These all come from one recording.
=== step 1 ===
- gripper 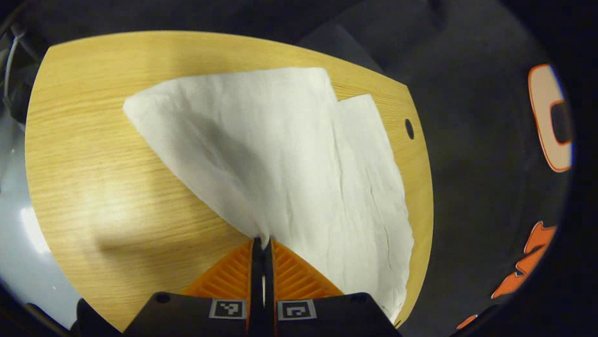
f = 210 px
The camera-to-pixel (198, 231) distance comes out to 12 centimeters.
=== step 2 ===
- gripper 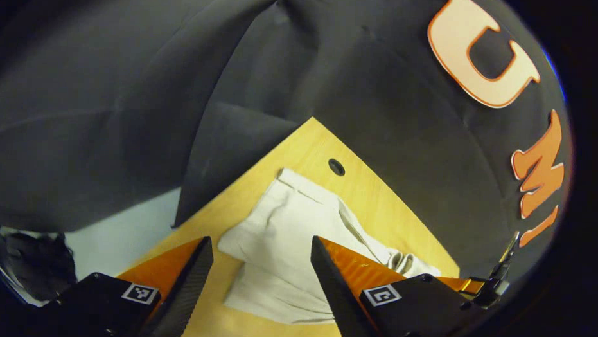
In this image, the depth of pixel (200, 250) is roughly 12 centimeters.
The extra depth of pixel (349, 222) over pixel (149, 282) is 29 centimeters.
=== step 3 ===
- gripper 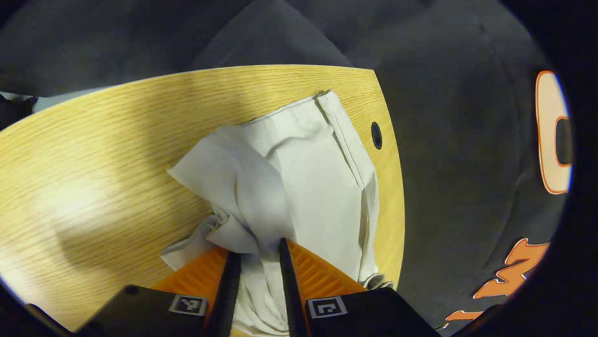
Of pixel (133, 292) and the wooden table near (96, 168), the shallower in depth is pixel (133, 292).
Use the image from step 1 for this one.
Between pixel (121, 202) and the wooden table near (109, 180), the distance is 2 centimeters.
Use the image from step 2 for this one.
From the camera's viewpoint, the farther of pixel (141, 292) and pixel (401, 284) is pixel (401, 284).
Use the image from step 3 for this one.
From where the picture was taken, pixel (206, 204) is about 11 centimeters away.
